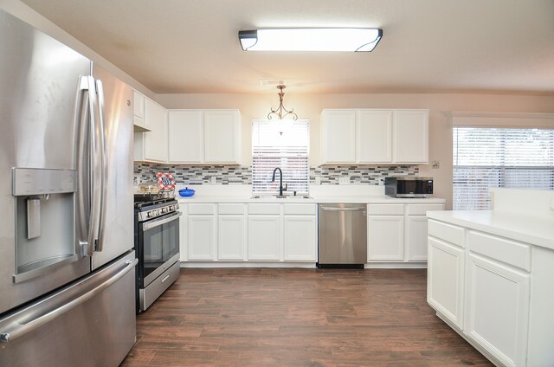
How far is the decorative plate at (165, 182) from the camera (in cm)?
303.3
